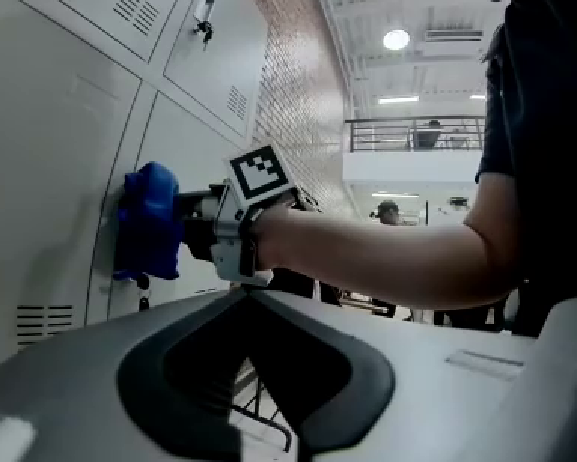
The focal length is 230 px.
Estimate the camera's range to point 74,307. Around 20.0cm.
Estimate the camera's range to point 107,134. Around 20.5cm.
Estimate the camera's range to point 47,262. Around 16.5cm.
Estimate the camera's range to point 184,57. Around 28.8cm.
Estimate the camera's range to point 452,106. Around 440.6cm.
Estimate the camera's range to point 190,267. Around 38.5cm.
